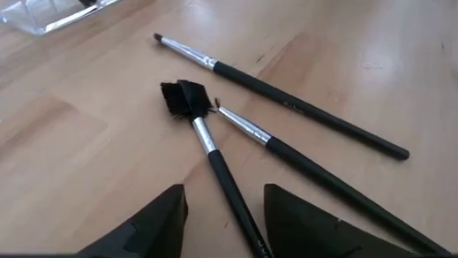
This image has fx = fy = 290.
> If the two vertical halves of the frame changed places, would the thin brush at column 311, row 169 be found to the left of the centre line?
yes
> Which would survive longer if the image were gradually cropped from the right: the fan-tipped brush at column 210, row 152 or the long brush at column 285, row 94?
the fan-tipped brush
> To get the fan-tipped brush at column 210, row 152 sliding away from the long brush at column 285, row 94, which side of it do I hit, right or left, camera view?
right
